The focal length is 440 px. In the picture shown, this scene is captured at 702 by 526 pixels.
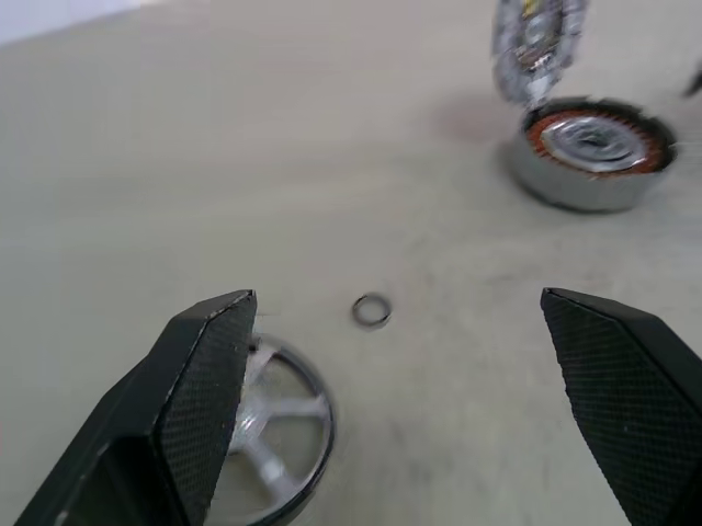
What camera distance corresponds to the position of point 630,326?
0.239ft

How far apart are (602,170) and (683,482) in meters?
0.24

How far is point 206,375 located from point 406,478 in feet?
0.43

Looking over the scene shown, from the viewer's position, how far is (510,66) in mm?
281

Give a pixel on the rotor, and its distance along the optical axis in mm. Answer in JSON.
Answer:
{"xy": [282, 433], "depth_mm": 183}

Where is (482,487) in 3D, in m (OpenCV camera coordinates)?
(0.049, 0.085, 0.165)

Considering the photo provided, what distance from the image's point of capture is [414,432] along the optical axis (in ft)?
0.61

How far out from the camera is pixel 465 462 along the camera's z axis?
17.3 cm

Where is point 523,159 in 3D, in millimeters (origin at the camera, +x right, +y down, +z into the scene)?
(108, -68, 275)

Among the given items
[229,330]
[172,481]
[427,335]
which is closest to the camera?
[172,481]

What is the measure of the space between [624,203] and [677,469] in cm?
24.5

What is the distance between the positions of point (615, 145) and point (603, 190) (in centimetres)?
3.7

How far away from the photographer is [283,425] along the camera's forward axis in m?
0.19

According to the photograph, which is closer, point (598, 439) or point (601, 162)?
point (598, 439)

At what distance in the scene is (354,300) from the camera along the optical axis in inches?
9.26

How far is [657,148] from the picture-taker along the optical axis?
265 millimetres

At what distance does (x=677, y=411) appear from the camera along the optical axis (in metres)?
0.06

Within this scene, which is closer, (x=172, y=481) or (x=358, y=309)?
(x=172, y=481)
